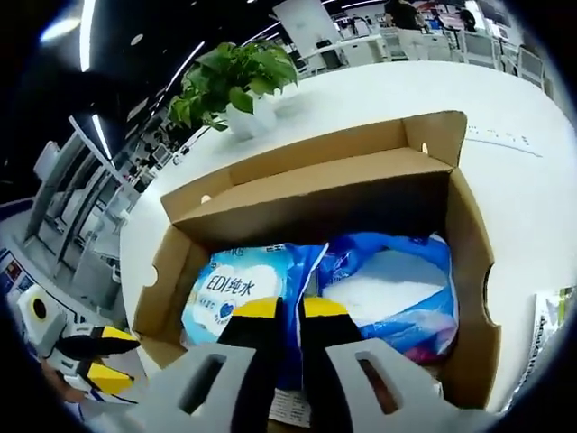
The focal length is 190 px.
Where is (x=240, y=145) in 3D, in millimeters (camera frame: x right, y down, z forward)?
(-146, -202, 529)

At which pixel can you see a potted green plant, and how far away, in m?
(233, 77), 0.360 m

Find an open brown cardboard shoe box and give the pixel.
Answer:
[306,194]

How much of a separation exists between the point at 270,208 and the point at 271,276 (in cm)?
5.2

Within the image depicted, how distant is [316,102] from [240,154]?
0.268m

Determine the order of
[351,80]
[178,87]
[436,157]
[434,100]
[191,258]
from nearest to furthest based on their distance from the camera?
[436,157] → [191,258] → [434,100] → [351,80] → [178,87]

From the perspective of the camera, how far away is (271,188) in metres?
0.181

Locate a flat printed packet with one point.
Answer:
(546, 317)

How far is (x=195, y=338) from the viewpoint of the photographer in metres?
0.130

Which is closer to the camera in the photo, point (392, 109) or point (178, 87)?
point (392, 109)

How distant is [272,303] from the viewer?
9.7 cm

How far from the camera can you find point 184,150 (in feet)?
3.199

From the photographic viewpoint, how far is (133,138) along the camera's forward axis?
3979 mm

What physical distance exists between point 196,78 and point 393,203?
45.7cm

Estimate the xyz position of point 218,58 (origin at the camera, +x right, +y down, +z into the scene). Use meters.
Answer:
(-0.159, -0.350, 0.299)

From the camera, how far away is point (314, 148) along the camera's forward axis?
25.3 cm

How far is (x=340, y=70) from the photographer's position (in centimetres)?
64.4

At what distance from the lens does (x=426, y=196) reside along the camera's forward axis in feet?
0.320

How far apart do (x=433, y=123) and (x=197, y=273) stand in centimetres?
31.4

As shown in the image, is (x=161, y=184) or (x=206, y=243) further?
(x=161, y=184)
